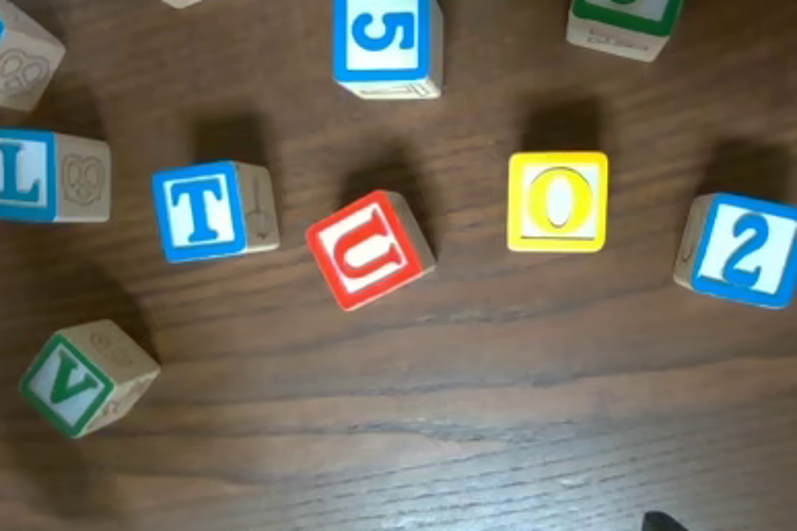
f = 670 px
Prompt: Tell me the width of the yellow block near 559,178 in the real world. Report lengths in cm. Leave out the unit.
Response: 2.9

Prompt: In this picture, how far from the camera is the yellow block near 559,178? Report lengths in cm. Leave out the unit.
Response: 20.2

